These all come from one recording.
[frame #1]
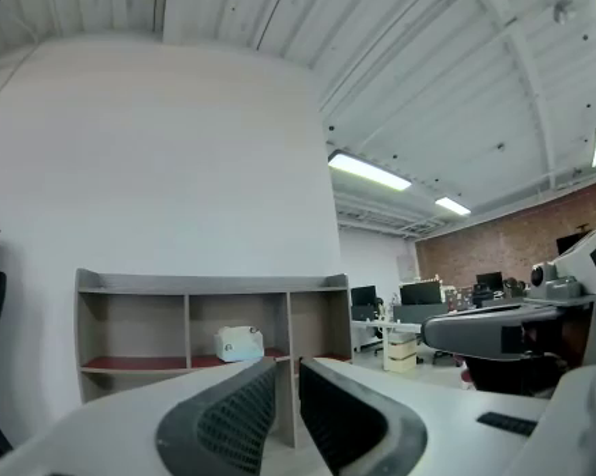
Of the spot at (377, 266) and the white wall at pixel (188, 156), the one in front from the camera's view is the white wall at pixel (188, 156).
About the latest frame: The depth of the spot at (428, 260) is 15 ft.
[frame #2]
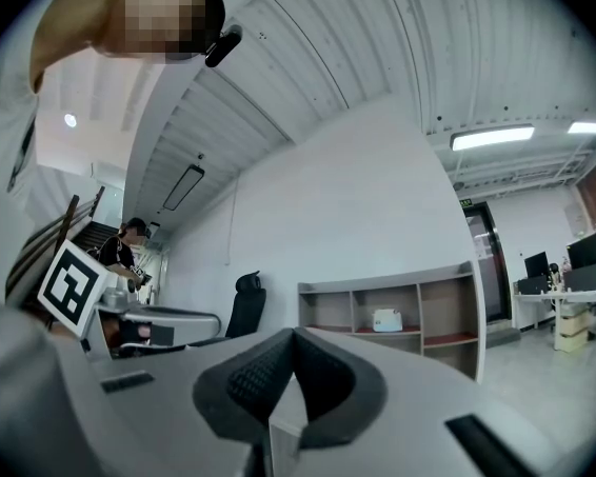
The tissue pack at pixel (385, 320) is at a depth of 2 ft.
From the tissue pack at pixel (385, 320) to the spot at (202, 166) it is 8 ft.
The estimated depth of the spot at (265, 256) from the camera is 4 ft.
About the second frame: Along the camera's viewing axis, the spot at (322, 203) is 4 ft out.
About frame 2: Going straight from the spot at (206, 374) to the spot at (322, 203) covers 4 ft.
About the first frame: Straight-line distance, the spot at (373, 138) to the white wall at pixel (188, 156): 7 ft.
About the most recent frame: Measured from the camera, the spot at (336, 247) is 3 ft away.
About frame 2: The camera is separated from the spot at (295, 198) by 4 ft.
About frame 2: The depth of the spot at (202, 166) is 6 ft.
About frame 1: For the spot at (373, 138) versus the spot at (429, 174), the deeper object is the spot at (429, 174).
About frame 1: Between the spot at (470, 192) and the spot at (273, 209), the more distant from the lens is the spot at (470, 192).
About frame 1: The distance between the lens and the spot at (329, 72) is 5 ft.
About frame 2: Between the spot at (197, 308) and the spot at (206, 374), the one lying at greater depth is the spot at (197, 308).
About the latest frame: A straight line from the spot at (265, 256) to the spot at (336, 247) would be 2 ft long.
